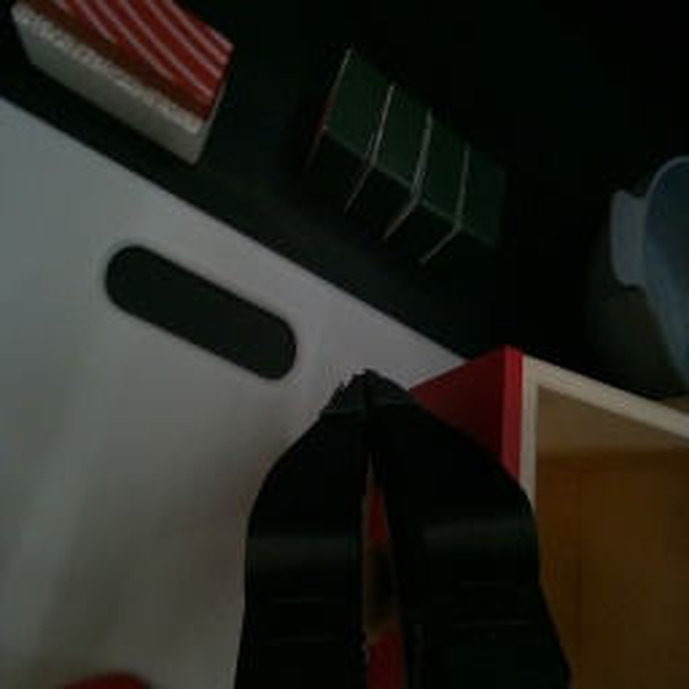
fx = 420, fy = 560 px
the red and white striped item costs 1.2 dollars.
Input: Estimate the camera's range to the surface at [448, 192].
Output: 18 cm
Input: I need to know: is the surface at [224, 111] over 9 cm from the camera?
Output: Yes
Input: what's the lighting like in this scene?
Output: it's quite dark and dim, with most of the background nearly black.
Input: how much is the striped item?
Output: 1.2 dollars
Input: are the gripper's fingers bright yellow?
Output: no, the gripper's fingers are black.
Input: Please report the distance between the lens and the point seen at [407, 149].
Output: 18 cm
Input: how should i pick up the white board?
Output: grab it through the long rounded slot near its edge.
